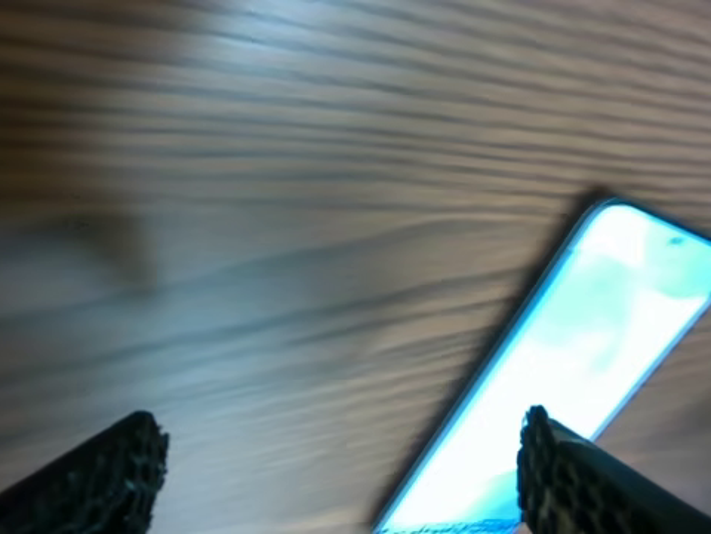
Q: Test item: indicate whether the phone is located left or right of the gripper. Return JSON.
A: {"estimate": "right"}
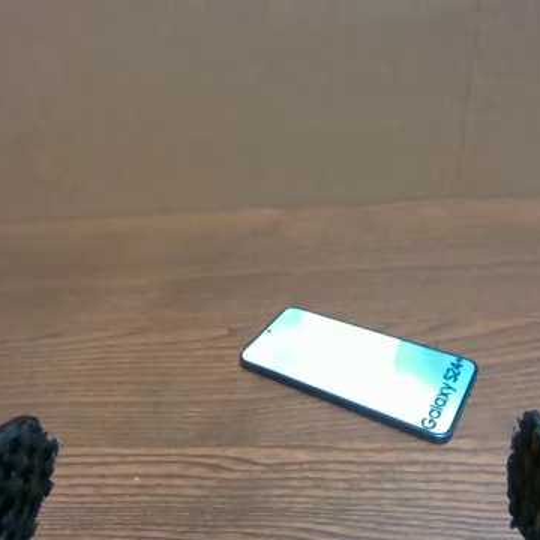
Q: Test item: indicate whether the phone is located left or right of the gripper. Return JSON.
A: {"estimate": "right"}
